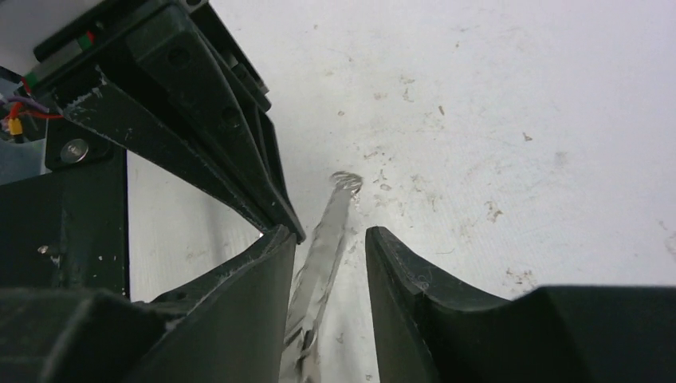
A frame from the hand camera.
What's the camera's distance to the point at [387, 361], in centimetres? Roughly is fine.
11 centimetres
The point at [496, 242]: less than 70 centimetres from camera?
yes
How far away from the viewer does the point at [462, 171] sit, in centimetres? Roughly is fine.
35 centimetres
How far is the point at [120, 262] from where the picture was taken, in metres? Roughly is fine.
0.33 metres
